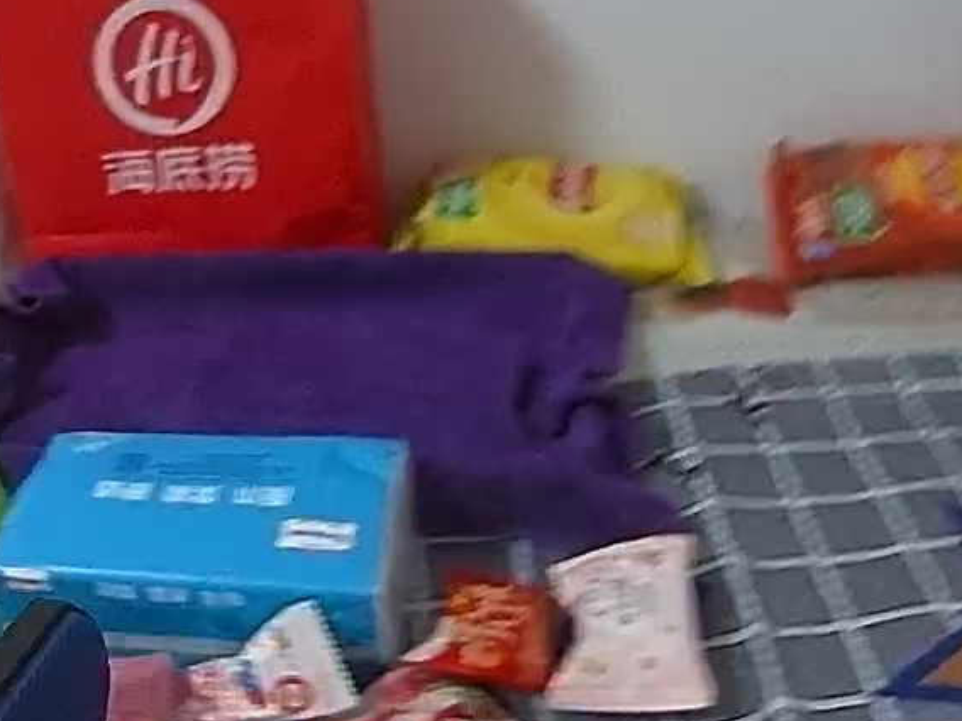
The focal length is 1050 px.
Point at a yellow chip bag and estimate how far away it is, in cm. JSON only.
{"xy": [620, 219], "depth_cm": 63.6}
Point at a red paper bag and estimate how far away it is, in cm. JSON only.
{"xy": [178, 43], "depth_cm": 54.2}
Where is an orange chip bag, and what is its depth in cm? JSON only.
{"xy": [866, 203], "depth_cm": 64.9}
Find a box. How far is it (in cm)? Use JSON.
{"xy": [178, 539], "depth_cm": 34.8}
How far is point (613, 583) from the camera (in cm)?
36.2
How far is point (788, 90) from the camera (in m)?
0.701
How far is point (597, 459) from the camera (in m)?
0.433
